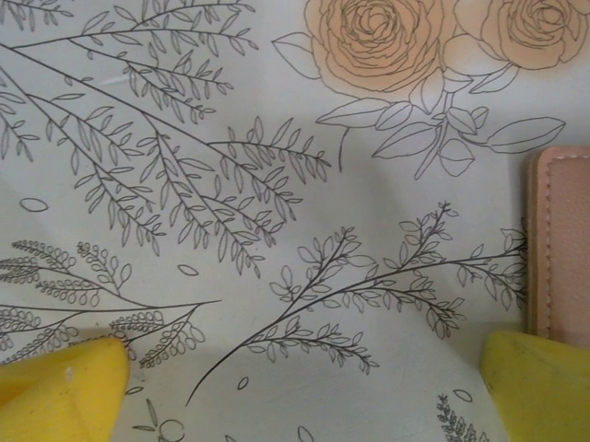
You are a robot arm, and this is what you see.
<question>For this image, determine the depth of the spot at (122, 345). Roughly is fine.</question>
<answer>~93 mm</answer>
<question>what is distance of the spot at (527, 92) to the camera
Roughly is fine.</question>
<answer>~94 mm</answer>
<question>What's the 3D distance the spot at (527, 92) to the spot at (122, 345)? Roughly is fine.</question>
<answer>~126 mm</answer>
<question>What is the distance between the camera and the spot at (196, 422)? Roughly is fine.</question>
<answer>~97 mm</answer>
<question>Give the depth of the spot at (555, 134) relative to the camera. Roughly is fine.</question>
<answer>~93 mm</answer>
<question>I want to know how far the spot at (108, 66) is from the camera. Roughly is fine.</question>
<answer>~99 mm</answer>
